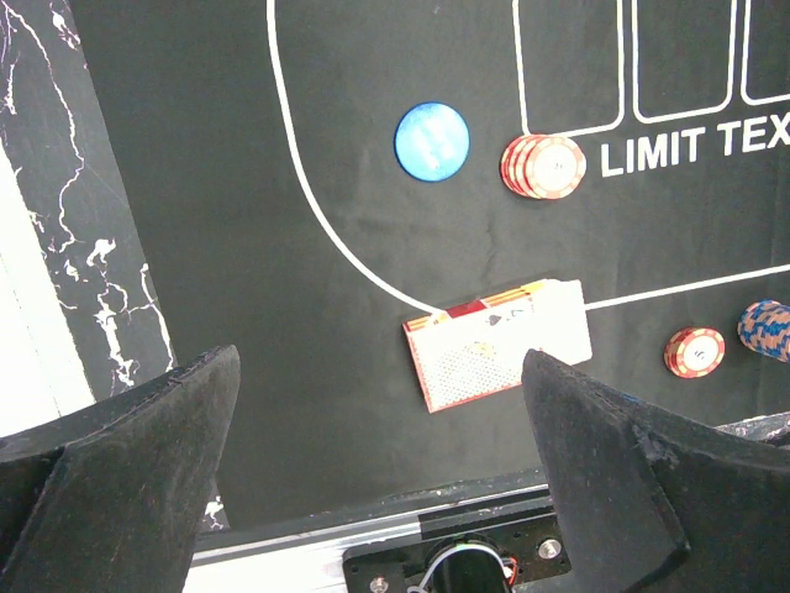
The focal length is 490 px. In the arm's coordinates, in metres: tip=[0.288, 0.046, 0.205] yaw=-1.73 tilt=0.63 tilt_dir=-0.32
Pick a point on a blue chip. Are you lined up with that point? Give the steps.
Blue chip: pixel (432, 136)
Where the gripper would land if lowered straight down: (349, 257)
Gap right in the picture ~ 0.053 m
Gap up in the picture ~ 0.079 m
Picture right, in the arm's axes = (cos(yaw), sin(yaw)) = (cos(-1.73), sin(-1.73)) = (-0.159, -0.987)
Picture up, in the arm's axes = (-sin(yaw), cos(yaw)) = (0.987, -0.159)
Move = gap right * picture right + gap up * picture up = 0.053 * (-0.159, -0.987) + 0.079 * (0.987, -0.159) = (0.070, -0.065) m
New position = tip + move = (0.288, 0.046) + (0.070, -0.065) = (0.358, -0.019) m
Distance to move = sqrt(0.070**2 + (-0.065)**2) = 0.096 m
Lined up (within 0.02 m)? 0.096 >= 0.02, so no
